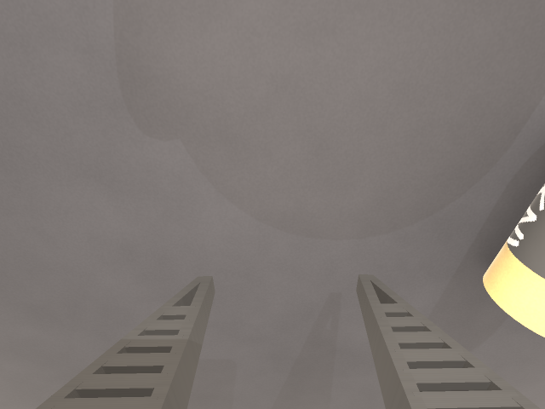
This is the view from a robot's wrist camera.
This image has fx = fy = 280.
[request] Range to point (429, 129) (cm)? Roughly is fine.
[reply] 8 cm
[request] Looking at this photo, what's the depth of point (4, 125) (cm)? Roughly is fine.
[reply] 9 cm
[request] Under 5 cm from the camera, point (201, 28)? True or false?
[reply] false
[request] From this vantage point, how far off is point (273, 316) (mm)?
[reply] 121 mm
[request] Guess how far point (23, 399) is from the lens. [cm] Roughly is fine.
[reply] 16 cm
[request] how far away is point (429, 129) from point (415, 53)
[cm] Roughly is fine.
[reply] 2 cm
